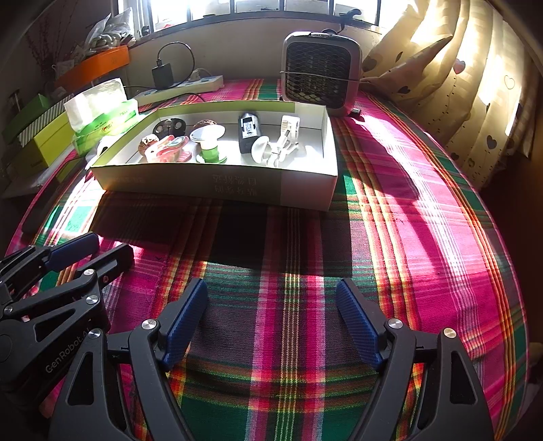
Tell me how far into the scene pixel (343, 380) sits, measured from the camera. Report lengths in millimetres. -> About 86 mm
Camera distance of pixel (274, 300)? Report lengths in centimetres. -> About 11.7 cm
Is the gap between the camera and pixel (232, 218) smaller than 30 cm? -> Yes
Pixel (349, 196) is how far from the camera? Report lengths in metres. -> About 0.169 m
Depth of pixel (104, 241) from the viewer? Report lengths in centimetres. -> About 14.3 cm
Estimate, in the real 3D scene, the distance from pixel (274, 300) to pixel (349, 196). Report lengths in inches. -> About 4.3 in
